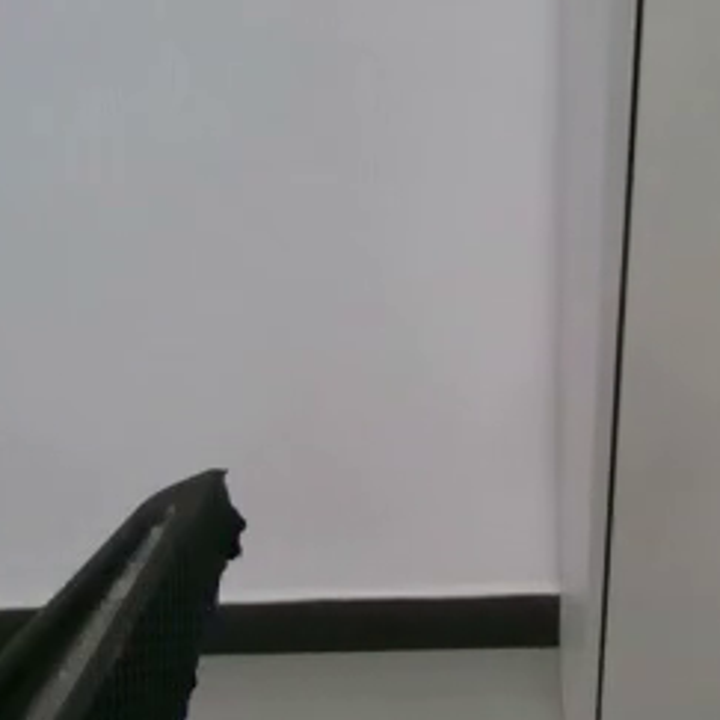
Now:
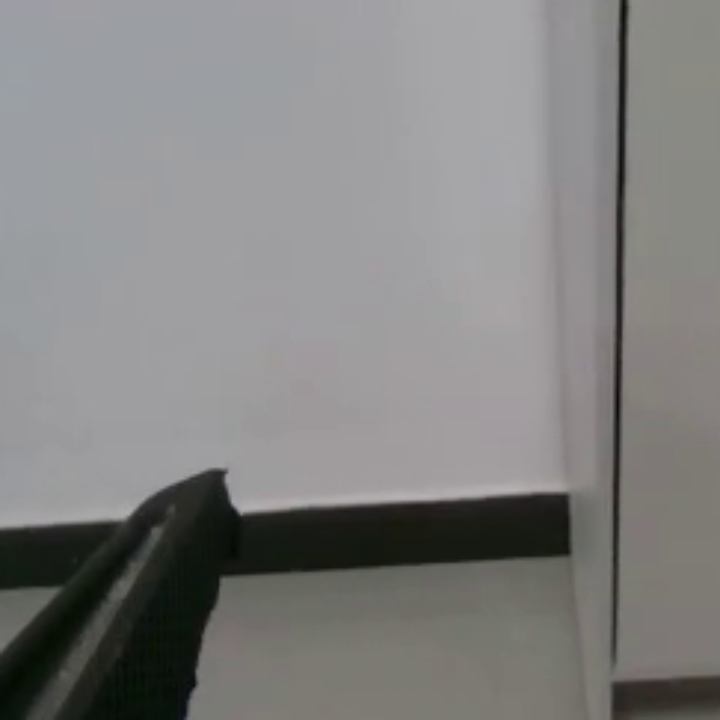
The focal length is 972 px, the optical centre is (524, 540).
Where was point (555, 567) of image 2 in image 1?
[545, 658]
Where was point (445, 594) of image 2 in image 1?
[444, 680]
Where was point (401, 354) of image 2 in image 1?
[414, 475]
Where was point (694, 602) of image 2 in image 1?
out of view
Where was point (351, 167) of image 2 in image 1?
[378, 324]
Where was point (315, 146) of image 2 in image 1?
[347, 307]
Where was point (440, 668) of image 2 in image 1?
out of view
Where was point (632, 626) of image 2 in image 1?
out of view
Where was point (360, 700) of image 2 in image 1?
out of view
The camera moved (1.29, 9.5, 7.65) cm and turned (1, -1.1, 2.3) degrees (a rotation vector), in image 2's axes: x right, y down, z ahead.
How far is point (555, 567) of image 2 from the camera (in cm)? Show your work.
Same point in image 1: (545, 658)
Lens distortion: small
Without the rotation = (545, 658) rotated by (-1, 1.1, -2.3) degrees = (569, 674)
Shift in y = 674 - 567 = 107 px
Pixels from centre = 674 - 540 = 134 px
Depth = (focal length * move down - pixels from centre * move ahead) / shift = (972 * 9.5 - 134 * 7.65) / 107 = (9234 - 1025.1) / 107 = 8208.9 / 107 = 76.7 cm
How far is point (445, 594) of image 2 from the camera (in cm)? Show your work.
Same point in image 1: (444, 680)
Lens distortion: small
Without the rotation = (444, 680) rotated by (-1, 1.1, -2.3) degrees = (469, 700)
Shift in y = 700 - 594 = 106 px
Pixels from centre = 700 - 540 = 160 px
Depth = (focal length * move down - pixels from centre * move ahead) / shift = (972 * 9.5 - 160 * 7.65) / 106 = (9234 - 1224) / 106 = 8010 / 106 = 75.6 cm
